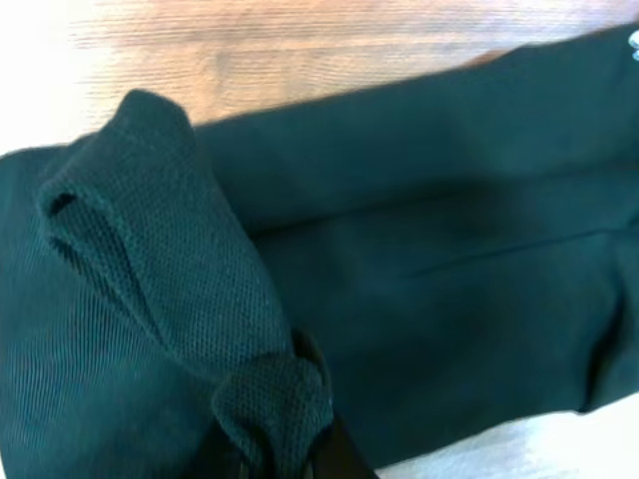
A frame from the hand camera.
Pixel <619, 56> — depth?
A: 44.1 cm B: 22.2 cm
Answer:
B
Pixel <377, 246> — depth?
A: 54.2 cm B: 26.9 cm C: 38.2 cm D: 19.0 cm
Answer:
D
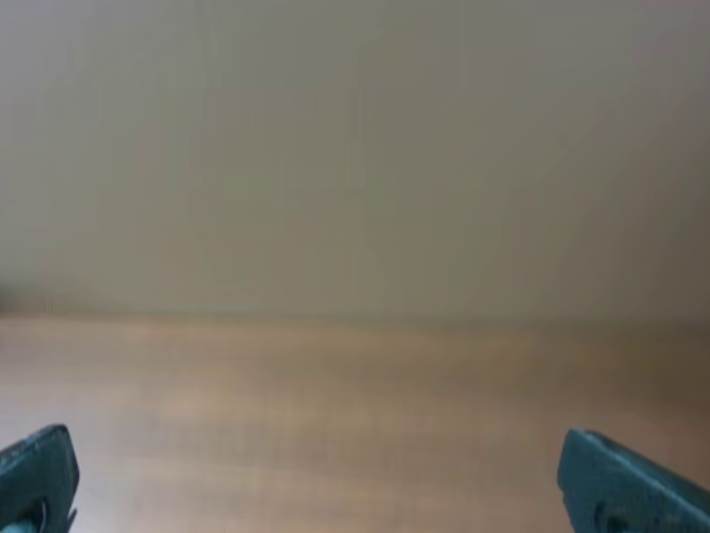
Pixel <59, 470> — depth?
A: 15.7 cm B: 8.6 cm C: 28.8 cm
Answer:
B
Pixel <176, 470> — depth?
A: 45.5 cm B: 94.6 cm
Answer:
A
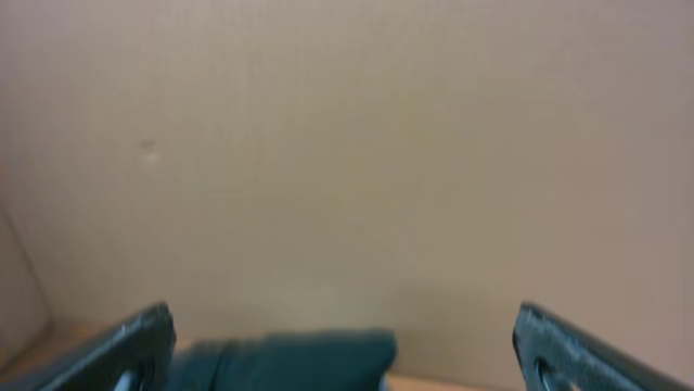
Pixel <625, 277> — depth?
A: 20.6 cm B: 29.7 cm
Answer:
B
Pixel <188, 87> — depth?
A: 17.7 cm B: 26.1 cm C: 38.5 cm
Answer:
B
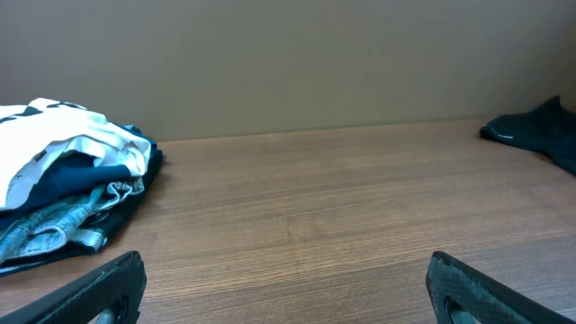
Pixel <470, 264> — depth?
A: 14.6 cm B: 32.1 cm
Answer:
B
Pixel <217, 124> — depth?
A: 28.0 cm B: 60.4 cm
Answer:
B
